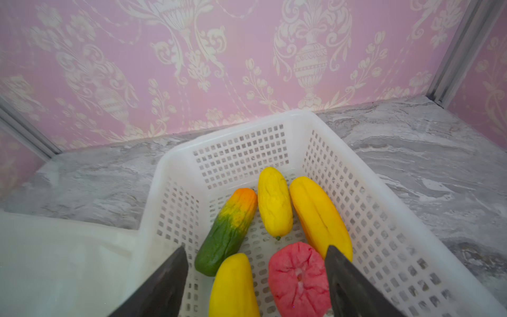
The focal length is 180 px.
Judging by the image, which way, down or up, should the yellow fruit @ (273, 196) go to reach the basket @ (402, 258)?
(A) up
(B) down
B
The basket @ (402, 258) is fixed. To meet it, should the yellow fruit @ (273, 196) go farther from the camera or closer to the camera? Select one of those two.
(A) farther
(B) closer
B
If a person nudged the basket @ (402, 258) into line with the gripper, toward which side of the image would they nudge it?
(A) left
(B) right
A
